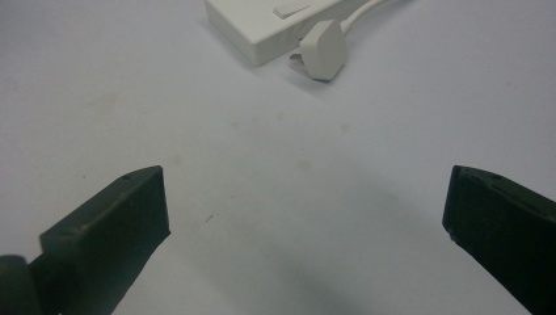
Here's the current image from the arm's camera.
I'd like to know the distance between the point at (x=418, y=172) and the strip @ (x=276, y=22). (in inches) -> 6.2 inches
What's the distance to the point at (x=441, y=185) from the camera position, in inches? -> 7.1 inches
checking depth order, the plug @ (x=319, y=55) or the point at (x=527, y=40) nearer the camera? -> the plug @ (x=319, y=55)
